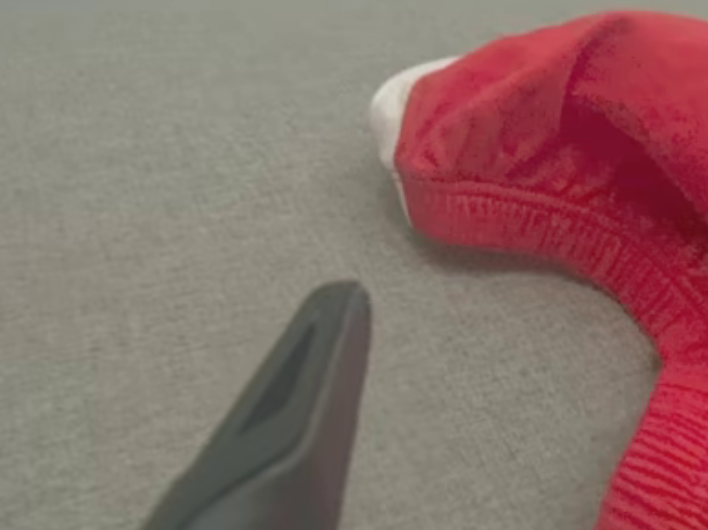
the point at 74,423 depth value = 7.6 in
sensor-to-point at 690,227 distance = 8.0 in
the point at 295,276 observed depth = 8.9 in
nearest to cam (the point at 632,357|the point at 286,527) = The point at 286,527
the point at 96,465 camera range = 7.3 in
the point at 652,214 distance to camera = 8.2 in
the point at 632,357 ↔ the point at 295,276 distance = 3.3 in
